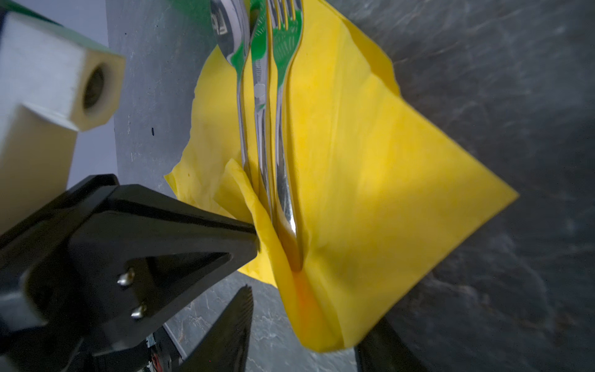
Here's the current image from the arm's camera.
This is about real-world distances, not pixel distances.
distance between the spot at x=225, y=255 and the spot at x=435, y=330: 0.106 m
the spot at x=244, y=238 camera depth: 0.124 m
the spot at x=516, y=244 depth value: 0.063 m
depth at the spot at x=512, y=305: 0.064 m
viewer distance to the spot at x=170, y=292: 0.116 m
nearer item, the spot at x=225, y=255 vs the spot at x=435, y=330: the spot at x=435, y=330
